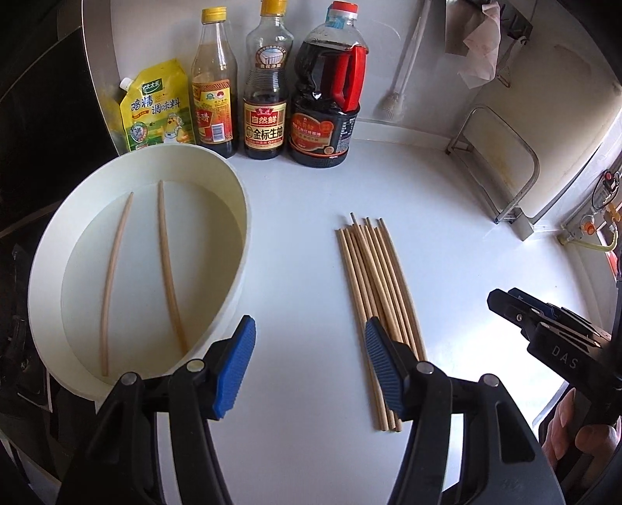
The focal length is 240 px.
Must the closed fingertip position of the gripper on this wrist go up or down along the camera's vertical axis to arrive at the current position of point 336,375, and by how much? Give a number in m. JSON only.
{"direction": "down", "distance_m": 0.078}

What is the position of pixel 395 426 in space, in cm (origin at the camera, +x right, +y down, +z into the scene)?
(8.7, 16.9, 18.7)

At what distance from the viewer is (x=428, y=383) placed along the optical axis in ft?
0.212

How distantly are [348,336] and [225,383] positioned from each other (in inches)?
7.09

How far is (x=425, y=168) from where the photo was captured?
408 mm

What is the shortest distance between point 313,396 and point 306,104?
34.8cm

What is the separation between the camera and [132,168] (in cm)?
23.8

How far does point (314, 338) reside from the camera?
0.229m

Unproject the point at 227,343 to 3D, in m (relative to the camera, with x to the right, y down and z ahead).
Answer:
(-0.035, 0.035, 0.092)

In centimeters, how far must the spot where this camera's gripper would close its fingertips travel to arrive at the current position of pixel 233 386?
6.1

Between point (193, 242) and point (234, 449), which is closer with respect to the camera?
point (234, 449)

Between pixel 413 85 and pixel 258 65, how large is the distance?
0.963ft

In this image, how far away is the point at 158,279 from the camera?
210 millimetres

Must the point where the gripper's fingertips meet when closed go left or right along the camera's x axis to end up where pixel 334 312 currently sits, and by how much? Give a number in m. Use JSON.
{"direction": "right", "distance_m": 0.026}

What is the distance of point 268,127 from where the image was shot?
0.298m

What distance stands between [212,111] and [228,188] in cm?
13.5

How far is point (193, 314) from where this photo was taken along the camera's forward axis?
19.9cm

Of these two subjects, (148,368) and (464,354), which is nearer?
(148,368)

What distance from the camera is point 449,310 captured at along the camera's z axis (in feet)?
0.864

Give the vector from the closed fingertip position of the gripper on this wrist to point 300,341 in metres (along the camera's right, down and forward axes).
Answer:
(-0.009, 0.045, 0.095)

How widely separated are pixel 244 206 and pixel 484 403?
0.697 ft

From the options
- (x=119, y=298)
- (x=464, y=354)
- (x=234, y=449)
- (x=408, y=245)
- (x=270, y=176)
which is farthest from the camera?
(x=270, y=176)

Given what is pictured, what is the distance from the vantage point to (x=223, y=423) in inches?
6.83

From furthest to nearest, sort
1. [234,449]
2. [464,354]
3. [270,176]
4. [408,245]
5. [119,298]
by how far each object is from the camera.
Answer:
[270,176] > [408,245] > [464,354] > [119,298] > [234,449]

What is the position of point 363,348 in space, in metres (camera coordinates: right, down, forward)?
(0.055, 0.090, 0.230)

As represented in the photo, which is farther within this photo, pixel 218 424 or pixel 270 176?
pixel 270 176

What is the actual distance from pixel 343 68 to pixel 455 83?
0.944 feet
